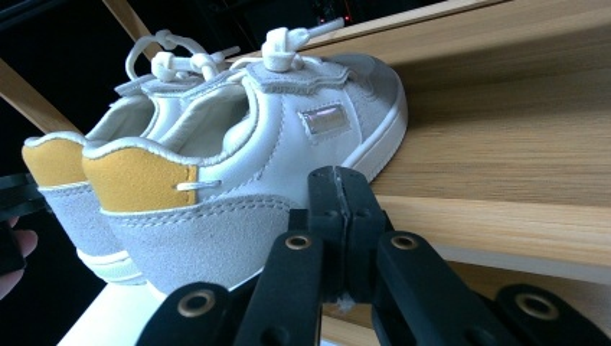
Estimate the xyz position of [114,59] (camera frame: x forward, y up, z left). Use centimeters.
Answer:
(109.2, 39.6, 66.9)

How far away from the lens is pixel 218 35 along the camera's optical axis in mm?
1368

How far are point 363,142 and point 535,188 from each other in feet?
0.211

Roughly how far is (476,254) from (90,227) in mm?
169

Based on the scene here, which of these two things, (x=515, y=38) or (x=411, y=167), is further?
(x=515, y=38)

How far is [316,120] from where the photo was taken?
0.120 metres

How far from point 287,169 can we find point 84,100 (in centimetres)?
123.5

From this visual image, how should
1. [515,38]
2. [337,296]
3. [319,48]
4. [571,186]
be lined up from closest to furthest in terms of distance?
[337,296] < [571,186] < [515,38] < [319,48]

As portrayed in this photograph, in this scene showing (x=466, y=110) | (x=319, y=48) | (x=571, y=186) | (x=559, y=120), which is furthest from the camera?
(x=319, y=48)

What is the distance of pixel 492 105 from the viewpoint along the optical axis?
0.152 m

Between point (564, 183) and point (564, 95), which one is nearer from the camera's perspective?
point (564, 183)

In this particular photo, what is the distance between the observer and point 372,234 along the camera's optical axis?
0.077 m

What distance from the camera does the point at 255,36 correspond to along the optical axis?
1477mm

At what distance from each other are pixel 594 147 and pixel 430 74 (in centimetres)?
9.9

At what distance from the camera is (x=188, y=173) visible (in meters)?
0.106

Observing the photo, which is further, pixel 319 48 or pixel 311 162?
pixel 319 48

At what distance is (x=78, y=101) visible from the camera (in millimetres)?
1049

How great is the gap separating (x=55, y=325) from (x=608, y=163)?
127.2 centimetres

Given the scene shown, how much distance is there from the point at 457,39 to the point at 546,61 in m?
0.064

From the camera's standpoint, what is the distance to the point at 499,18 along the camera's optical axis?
207 mm

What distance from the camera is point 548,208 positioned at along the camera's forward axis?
0.100 metres

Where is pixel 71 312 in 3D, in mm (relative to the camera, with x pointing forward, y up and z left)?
(953, -428, 716)

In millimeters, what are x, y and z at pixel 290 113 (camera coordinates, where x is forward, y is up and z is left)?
(130, 25, 6)
